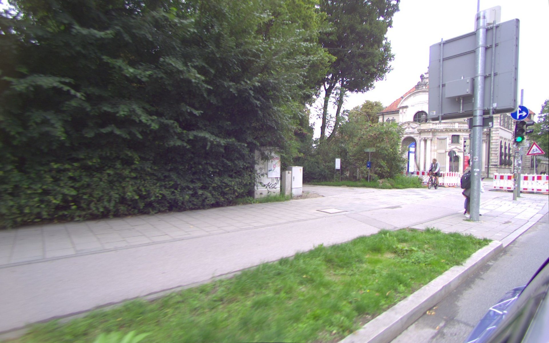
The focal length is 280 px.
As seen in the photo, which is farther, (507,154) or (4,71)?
(507,154)

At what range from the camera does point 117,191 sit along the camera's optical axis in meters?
6.34

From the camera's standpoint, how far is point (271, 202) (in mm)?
9647

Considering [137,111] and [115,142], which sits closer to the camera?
[137,111]

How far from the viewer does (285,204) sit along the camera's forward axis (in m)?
9.25

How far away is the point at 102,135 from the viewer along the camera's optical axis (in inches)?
255

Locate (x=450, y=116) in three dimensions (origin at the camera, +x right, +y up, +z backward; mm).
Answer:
(5609, 1561, -8868)

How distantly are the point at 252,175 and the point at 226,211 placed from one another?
1.83m

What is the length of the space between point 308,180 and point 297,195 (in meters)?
10.0

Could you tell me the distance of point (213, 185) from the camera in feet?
26.5

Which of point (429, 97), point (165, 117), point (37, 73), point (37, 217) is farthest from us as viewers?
point (429, 97)

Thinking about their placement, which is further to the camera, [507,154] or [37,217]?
[507,154]

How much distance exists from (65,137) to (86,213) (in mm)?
1587

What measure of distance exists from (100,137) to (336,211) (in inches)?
248

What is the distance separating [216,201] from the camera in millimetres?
8452

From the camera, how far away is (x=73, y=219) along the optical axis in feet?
19.7

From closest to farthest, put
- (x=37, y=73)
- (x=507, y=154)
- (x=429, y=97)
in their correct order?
(x=37, y=73)
(x=429, y=97)
(x=507, y=154)

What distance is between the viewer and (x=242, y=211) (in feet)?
24.9

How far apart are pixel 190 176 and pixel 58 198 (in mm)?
2955

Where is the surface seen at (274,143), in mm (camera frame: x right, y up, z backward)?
(120, 844, -10224)

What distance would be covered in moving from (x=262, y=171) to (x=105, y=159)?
5.21 metres

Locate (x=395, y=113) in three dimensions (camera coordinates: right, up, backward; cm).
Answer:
(2502, 1064, -5726)

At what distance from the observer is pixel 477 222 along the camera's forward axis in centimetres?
732
